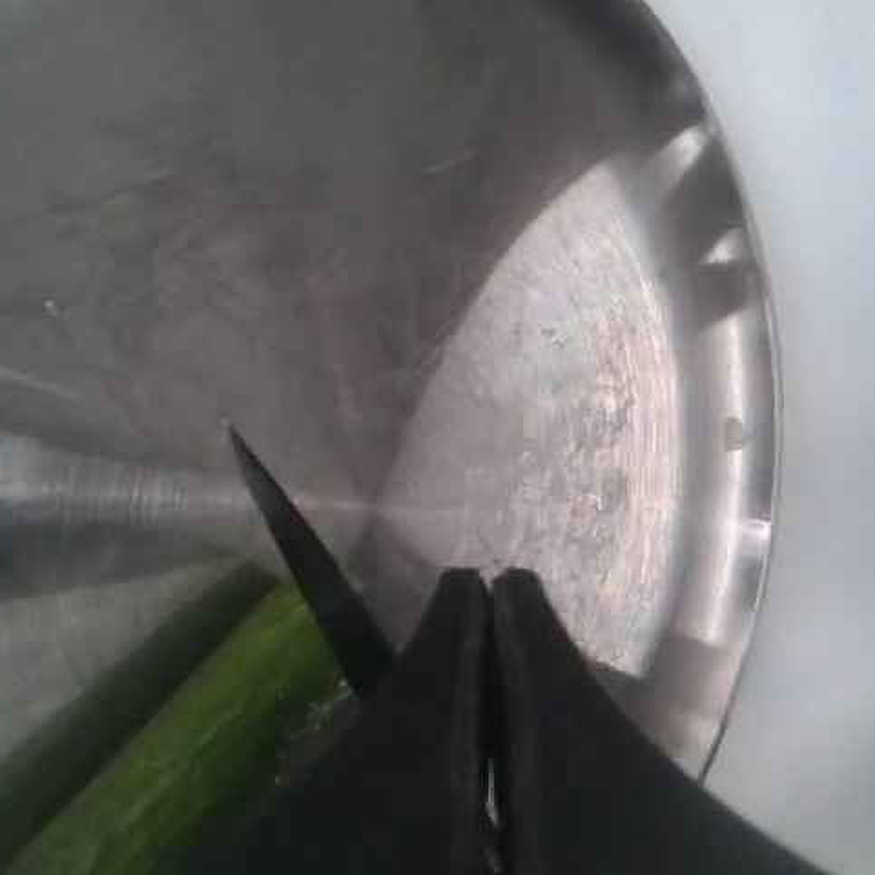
finger alignment to the vegetable at (208, 731): 5cm to the left / 3cm down
end effector to the vegetable at (208, 731) axial: 2cm
